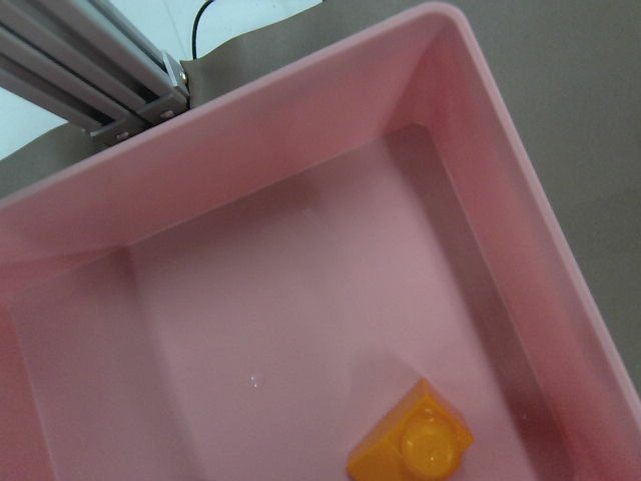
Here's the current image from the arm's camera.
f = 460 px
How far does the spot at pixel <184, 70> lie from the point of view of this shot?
~306 mm.

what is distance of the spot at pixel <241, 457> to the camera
~279 mm.

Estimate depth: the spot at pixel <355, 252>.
~281 mm.

